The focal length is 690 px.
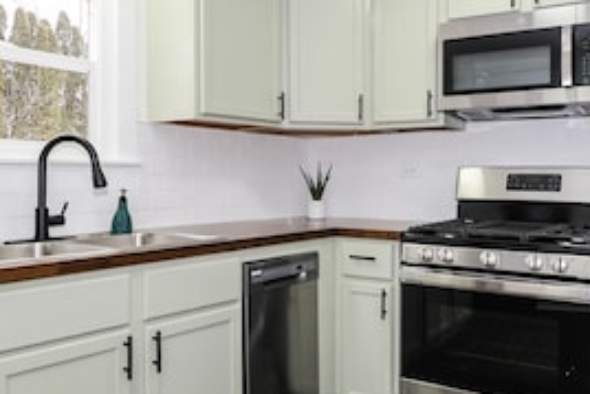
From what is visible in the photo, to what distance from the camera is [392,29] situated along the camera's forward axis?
3.43 metres

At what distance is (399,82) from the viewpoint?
341 centimetres

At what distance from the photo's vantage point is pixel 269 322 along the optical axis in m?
2.84

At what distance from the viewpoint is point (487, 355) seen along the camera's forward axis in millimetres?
2713

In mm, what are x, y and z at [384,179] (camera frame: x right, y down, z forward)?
(511, -91, 3872)

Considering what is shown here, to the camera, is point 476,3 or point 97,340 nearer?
point 97,340

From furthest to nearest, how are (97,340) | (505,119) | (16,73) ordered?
(505,119) > (16,73) > (97,340)

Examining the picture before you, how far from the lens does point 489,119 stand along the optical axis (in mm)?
3438

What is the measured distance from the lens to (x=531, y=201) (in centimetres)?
319

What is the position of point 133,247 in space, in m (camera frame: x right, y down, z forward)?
(-0.57, 0.19, 2.49)

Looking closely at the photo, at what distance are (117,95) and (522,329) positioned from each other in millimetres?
1983

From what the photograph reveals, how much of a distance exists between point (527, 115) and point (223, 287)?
1.70m

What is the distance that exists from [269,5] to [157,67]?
2.17 feet

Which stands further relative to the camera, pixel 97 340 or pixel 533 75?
pixel 533 75

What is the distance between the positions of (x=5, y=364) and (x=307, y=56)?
2.20 metres

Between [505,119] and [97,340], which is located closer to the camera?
[97,340]

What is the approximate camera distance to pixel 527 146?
3339 millimetres

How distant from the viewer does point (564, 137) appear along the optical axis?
3.24 meters

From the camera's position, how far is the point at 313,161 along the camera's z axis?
4.18 metres

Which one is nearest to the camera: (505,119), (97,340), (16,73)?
(97,340)

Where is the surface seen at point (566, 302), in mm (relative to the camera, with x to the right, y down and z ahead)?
(1019, 396, 2473)

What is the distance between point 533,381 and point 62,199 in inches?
79.1

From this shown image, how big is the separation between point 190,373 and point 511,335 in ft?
4.10
